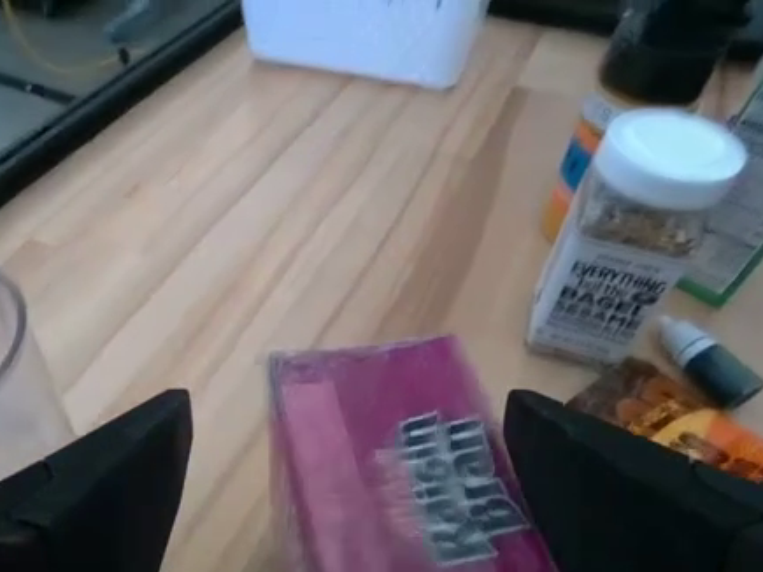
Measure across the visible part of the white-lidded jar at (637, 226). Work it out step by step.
True span: about 10.7 cm
Edges: (576, 358), (690, 115)
Apparent span = sqrt((690 - 576)^2 + (358 - 115)^2) = 268 px
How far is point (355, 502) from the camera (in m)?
0.107
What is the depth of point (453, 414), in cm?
11.7
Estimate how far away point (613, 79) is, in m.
0.247
